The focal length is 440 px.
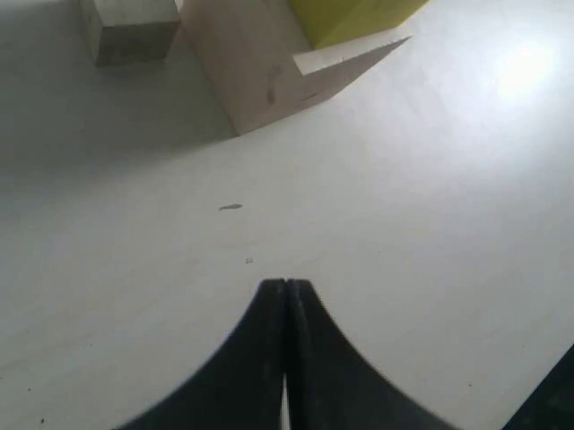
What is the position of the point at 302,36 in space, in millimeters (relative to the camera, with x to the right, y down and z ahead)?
(8, -71, 197)

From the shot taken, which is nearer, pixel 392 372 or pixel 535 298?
pixel 392 372

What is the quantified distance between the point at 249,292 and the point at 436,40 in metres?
0.26

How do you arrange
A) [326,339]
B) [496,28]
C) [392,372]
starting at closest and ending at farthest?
1. [326,339]
2. [392,372]
3. [496,28]

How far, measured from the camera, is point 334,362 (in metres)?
0.08

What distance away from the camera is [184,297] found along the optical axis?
227 mm

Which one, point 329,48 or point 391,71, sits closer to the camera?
point 329,48

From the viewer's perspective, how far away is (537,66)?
418mm

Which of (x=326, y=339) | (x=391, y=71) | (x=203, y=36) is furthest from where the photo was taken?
(x=391, y=71)

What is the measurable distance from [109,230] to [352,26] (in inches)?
5.85

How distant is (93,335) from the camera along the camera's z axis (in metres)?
0.21

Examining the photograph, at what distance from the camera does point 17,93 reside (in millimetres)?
213

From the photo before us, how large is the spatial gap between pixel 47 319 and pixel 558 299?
36.3cm

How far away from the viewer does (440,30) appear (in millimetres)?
367

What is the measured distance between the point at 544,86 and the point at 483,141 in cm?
11.3

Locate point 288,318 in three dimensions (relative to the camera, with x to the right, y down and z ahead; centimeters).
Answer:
(0.1, 2.7, 9.7)

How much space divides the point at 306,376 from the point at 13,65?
0.22 meters

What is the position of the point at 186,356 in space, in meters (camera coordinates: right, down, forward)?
(-0.049, 0.081, 0.222)

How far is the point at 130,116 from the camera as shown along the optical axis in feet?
0.77

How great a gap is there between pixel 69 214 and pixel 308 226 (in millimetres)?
131

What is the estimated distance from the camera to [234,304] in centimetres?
23.8

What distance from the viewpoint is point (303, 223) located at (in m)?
0.27

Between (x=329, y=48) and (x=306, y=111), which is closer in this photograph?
(x=329, y=48)
